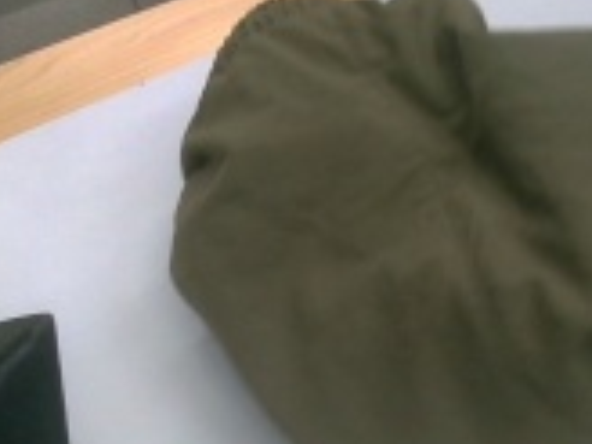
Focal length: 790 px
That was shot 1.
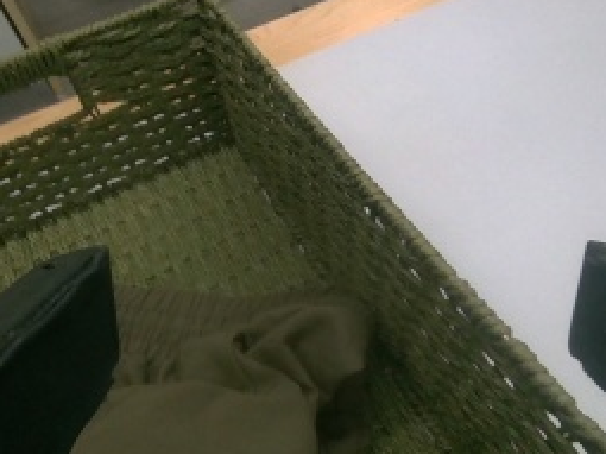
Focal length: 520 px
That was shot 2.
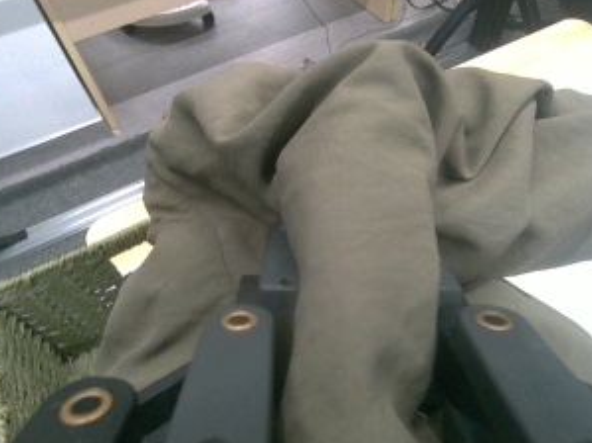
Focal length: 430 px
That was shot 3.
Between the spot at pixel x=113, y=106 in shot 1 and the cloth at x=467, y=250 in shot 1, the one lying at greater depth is the spot at pixel x=113, y=106 in shot 1.
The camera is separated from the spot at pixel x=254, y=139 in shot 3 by 0.105 m.
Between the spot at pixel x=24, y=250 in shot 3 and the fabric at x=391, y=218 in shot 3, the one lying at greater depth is the spot at pixel x=24, y=250 in shot 3.
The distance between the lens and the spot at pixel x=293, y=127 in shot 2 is 0.252 m.
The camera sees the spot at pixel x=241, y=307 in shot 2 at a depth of 0.302 m.
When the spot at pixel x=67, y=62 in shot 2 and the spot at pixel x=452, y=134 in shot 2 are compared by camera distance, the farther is the spot at pixel x=452, y=134 in shot 2.
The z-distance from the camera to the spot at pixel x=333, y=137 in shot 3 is 0.088 m.
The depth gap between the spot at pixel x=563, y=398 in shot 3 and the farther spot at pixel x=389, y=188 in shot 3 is 0.026 m.
